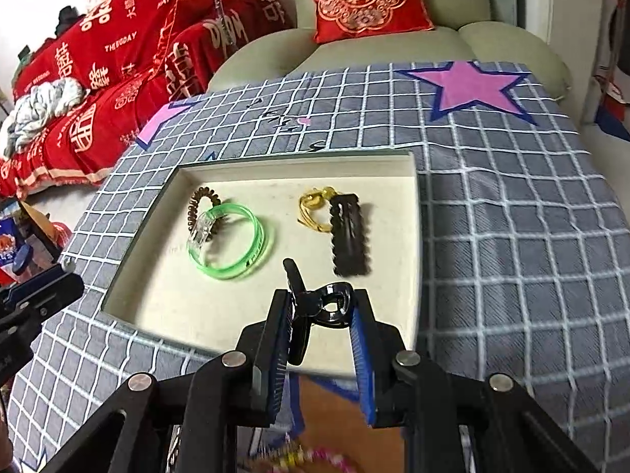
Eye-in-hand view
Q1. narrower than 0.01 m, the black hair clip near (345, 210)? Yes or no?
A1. No

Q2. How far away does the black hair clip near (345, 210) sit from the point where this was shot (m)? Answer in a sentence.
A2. The range from the camera to the black hair clip near (345, 210) is 0.285 m.

